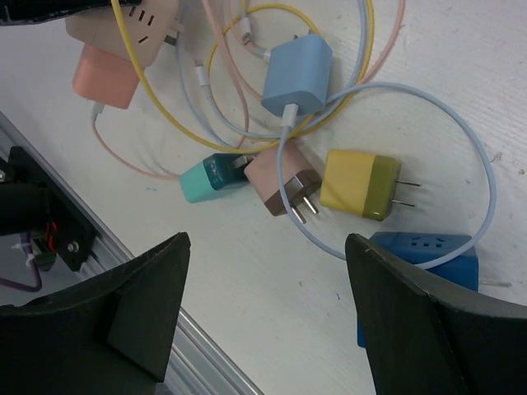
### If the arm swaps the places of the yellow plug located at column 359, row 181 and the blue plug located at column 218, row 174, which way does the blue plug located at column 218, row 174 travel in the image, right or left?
right

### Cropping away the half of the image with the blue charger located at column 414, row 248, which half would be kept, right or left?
left

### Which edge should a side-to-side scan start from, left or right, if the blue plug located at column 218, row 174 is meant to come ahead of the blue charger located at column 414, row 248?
left

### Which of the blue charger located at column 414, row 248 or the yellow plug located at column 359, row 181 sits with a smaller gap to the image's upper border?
the yellow plug

